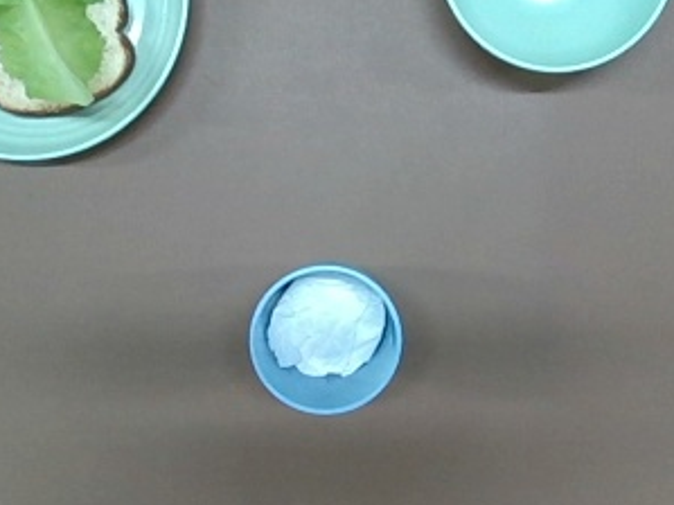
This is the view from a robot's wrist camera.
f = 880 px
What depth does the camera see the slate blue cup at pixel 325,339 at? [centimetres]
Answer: 50.9
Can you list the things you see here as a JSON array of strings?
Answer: ["teal plate", "slice of bread", "green lettuce leaf", "teal bowl", "blue cup", "crumpled white paper-like wad"]
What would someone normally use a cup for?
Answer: Holding drinks
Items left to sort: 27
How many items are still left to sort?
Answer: There are 27 items left to sort.
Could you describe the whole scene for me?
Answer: A plain grayish-brown surface is seen from above, with a blue cup near the bottom holding a crumpled white wad. At the top left is part of a teal plate with bread and a lettuce leaf on it. Part of an empty-looking teal bowl shows at the top right.
